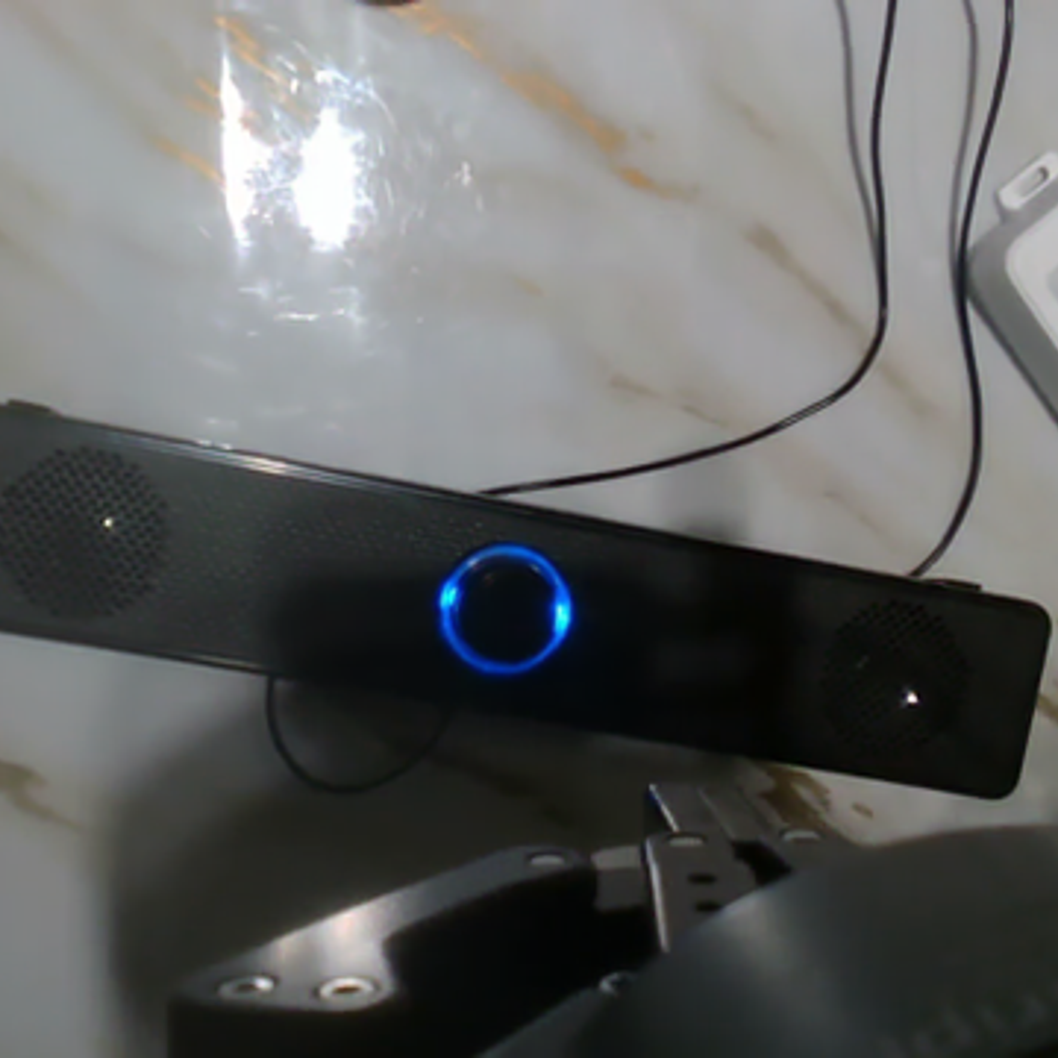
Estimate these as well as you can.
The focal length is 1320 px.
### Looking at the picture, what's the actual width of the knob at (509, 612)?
Roughly 36mm.

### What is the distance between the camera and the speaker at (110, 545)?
Roughly 350mm.

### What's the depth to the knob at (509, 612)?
Roughly 364mm.

